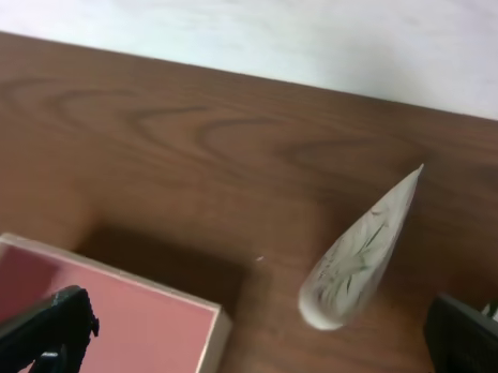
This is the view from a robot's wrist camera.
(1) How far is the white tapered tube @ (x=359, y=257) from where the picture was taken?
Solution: 181 mm
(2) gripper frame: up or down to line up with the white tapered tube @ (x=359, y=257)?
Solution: down
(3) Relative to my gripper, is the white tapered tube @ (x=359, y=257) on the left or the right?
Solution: right
